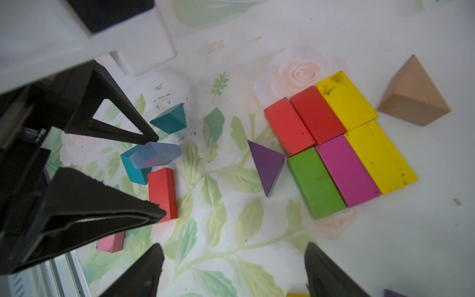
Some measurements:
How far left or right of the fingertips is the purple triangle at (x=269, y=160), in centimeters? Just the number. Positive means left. -3.5
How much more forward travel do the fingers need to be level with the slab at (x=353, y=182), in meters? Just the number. 0.065
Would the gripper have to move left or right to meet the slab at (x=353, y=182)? right
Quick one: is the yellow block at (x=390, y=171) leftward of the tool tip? No
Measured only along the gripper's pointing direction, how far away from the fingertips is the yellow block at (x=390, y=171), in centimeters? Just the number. 6.4
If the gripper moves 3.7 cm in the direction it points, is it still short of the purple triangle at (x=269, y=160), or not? Yes
